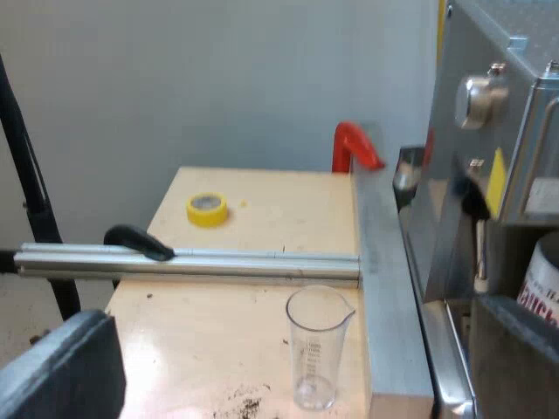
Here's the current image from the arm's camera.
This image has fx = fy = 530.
Q1. is a 5 inches opening between the fingers too small for the yellow tape roll?
A1. nope

Q2. Which direction, right or left, would a robot push the yellow tape roll to get it to the steel espresso machine at (478,214)?
A2. right

Q3. Quick one: is the steel espresso machine at (478,214) farther from the lens than the yellow tape roll, or closer?
A3. closer

